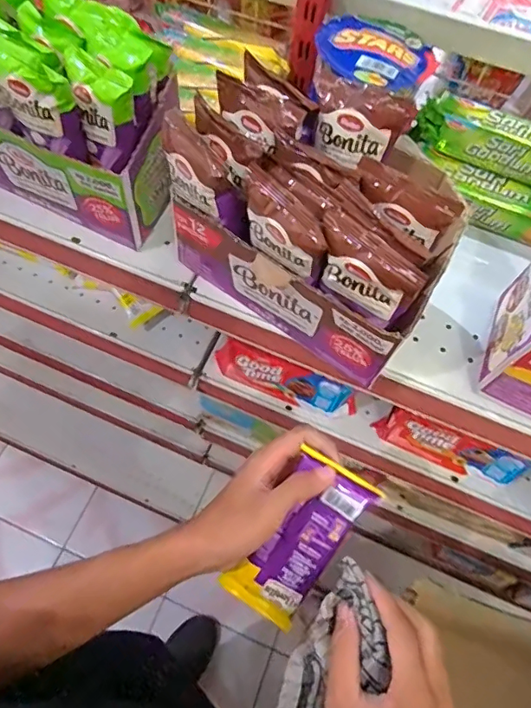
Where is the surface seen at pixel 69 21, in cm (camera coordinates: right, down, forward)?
(-15.9, -27.0, 38.4)

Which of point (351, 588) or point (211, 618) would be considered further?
point (211, 618)

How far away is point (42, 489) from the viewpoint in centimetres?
140.3

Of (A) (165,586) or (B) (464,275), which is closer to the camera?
(A) (165,586)

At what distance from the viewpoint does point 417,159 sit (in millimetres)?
376

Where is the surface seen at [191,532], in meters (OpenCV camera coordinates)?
(-0.056, 0.135, 0.392)

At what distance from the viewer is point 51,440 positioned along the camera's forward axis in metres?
1.279

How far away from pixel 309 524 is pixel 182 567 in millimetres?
103

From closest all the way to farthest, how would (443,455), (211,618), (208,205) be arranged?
1. (208,205)
2. (443,455)
3. (211,618)

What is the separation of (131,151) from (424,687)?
433mm

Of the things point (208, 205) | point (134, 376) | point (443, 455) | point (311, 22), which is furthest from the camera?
point (134, 376)

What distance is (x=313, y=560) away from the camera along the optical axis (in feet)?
1.375

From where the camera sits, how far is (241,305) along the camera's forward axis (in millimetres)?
449

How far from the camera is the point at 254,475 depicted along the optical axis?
395mm

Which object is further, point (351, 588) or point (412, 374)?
point (412, 374)

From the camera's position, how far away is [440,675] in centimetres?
34.4

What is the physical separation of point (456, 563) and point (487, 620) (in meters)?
0.098

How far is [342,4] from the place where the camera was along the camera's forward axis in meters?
0.465

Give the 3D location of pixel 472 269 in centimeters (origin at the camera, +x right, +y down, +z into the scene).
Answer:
(20.0, -8.3, 48.7)

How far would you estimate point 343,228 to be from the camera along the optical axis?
306mm

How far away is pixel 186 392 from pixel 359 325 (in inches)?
22.41

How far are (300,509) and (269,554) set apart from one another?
0.167 ft

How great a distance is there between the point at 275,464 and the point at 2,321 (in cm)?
66.5
